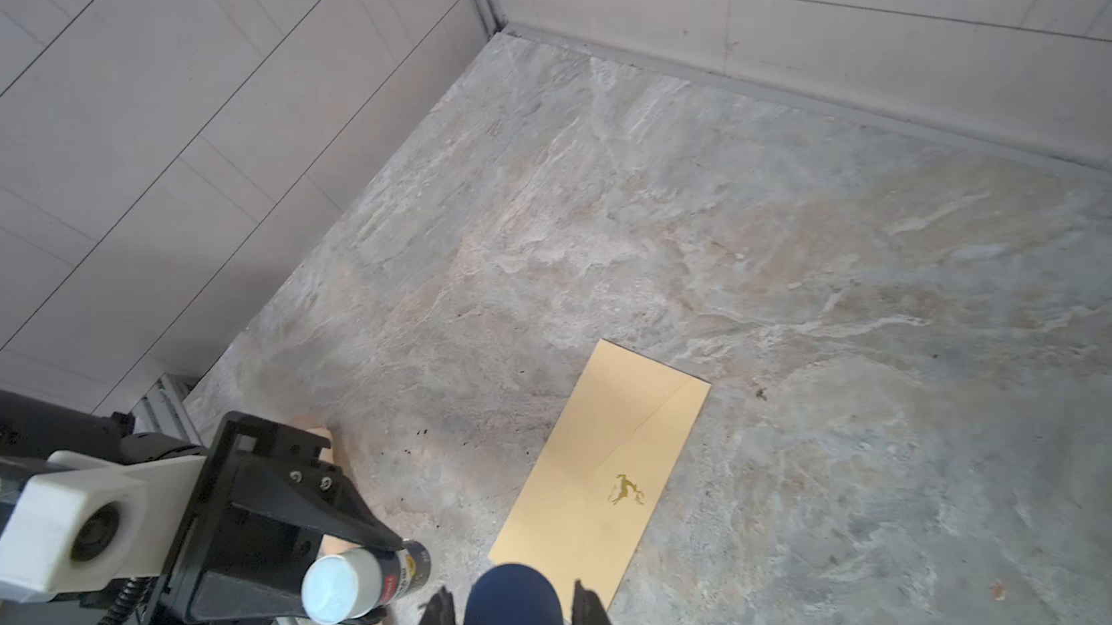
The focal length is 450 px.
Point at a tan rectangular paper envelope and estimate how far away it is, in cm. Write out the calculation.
Location: (600, 475)
Edge pixels: (539, 455), (653, 507)
Size in pixels = sqrt((653 - 539)^2 + (507 - 455)^2) = 125 px
Real size ≈ 10.9 cm
Distance = focal length * real size / size in pixels = 450 * 10.9 / 125 = 39.2 cm
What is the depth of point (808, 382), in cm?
36.8
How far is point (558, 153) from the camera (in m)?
0.564
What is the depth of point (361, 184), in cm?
74.3
